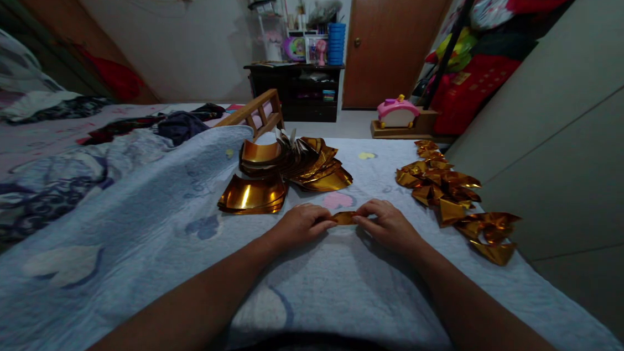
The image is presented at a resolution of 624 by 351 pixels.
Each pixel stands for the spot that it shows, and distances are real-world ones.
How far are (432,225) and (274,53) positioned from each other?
87.37 inches

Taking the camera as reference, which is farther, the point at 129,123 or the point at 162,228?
the point at 129,123

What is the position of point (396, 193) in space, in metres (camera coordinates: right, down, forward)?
(0.205, 0.058, 0.412)

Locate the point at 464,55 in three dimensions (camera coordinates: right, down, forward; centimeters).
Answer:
(111.8, -116.5, 111.6)

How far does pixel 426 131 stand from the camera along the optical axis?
1097mm

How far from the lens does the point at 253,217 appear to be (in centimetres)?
38.2

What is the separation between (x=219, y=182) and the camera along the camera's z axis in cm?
57.0

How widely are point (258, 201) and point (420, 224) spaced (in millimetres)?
337

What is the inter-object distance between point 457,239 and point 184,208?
0.602 m

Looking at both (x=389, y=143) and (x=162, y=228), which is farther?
(x=389, y=143)

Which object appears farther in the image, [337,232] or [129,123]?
[129,123]

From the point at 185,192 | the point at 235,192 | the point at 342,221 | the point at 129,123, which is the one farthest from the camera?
the point at 129,123

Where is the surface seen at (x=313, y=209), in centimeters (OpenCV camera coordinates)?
(0.4, 7.9, 31.2)

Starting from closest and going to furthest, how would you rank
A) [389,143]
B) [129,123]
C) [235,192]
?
[235,192], [389,143], [129,123]

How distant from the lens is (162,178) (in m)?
0.391

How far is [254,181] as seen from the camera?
412mm

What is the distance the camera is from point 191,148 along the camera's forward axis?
473 mm

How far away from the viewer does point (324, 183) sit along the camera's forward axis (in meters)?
0.432

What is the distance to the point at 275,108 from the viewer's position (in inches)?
42.06

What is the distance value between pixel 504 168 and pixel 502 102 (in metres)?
0.413

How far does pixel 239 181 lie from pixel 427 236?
421mm

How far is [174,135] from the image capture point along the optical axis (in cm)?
53.6

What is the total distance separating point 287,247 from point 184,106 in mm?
1365
